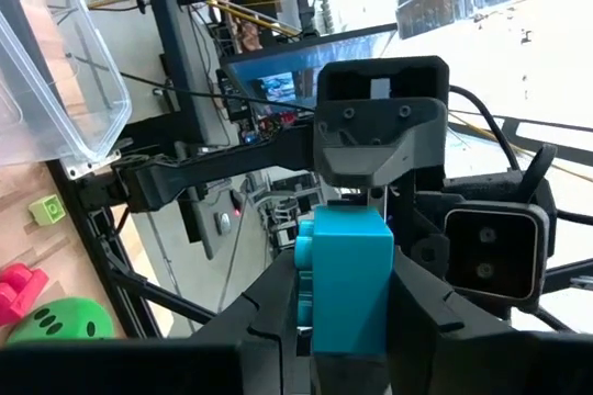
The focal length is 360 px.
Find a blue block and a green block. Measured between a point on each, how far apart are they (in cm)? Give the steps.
Blue block: pixel (351, 247), depth ≈ 8.7 cm
Green block: pixel (46, 209), depth ≈ 46.8 cm
Gap in the image plane ≈ 34.8 cm
Depth gap = 46.8 - 8.7 = 38.1 cm
Total distance = √(gap in the image plane² + depth gap²) = √(34.8² + 38.1²) = 51.6 cm
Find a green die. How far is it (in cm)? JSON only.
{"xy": [73, 318], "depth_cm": 39.5}
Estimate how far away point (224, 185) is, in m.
1.297
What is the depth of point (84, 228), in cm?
55.3
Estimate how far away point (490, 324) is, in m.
0.062
